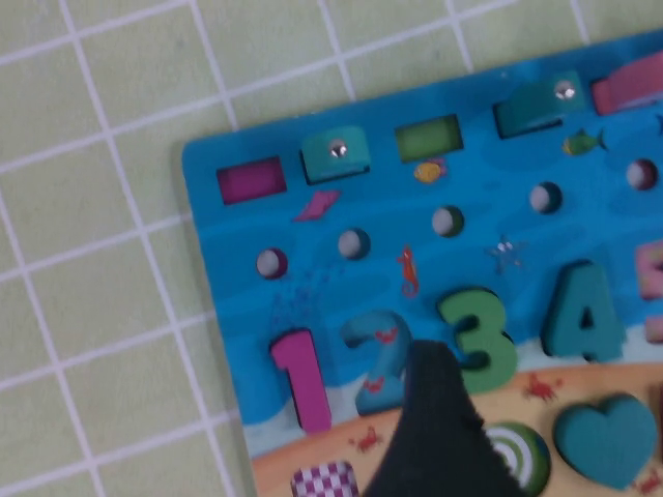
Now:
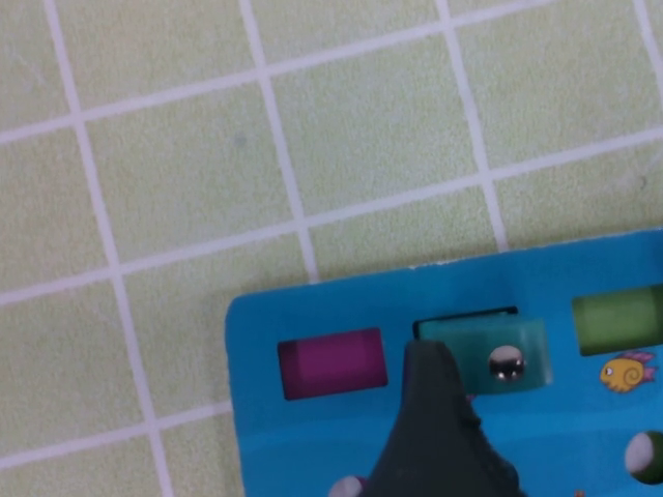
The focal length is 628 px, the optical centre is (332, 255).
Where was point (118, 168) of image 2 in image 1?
[103, 67]
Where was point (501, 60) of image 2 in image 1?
out of view
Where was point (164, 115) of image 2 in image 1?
[129, 30]
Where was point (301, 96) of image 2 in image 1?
[218, 12]
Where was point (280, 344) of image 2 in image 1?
[217, 170]
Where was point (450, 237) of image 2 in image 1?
[319, 97]
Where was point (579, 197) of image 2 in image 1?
[397, 66]
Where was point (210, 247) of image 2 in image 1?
[168, 115]
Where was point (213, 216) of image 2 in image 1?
[168, 94]
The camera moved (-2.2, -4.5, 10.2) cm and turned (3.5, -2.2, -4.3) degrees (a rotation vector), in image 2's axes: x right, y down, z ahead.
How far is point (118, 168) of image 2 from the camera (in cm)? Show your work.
In image 1: (103, 67)
Lens distortion: small
Corrected for the turn = (103, 67) rotated by (-3.5, 2.2, 4.3) degrees = (146, 95)
Parallax in y = 95 - 168 = -73 px
Pixels from centre = 95 - 255 = -160 px
Depth = (focal length · move down - pixels from centre · move ahead) / parallax = (628 · (-4.5) - (-160) · 10.2) / (-73) = (-2826 - (-1632)) / (-73) = -1194 / (-73) = 16.4 cm
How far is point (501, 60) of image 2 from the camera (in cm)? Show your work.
In image 1: out of view, so can't triangulate
Depth ≈ 17.1 cm
